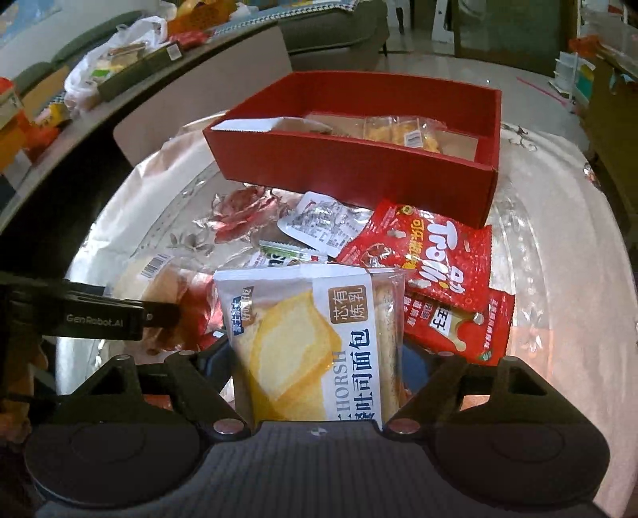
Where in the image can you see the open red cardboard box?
[359,175]

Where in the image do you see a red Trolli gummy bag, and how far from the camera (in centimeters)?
[430, 247], 18.9 centimeters

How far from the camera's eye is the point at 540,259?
18.9 cm

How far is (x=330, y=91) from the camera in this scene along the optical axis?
0.348 m

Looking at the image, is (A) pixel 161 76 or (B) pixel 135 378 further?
(A) pixel 161 76

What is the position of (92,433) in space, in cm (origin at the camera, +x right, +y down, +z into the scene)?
(-4.7, 3.4, 4.1)

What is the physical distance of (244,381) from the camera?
114 millimetres

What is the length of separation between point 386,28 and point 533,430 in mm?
1651

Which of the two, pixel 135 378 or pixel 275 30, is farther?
pixel 275 30

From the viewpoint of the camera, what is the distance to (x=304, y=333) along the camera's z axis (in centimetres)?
11.6

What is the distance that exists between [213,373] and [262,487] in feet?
0.218

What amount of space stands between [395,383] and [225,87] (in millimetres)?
615

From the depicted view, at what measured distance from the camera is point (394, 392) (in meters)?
0.112

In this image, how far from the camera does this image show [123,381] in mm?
66

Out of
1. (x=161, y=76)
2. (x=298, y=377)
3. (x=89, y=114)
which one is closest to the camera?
(x=298, y=377)

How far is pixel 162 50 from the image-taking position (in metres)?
0.390

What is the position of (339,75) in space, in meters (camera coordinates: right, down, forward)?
(0.027, -0.248, 0.322)

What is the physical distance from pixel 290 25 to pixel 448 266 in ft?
2.878

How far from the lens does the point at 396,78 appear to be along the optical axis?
290 millimetres
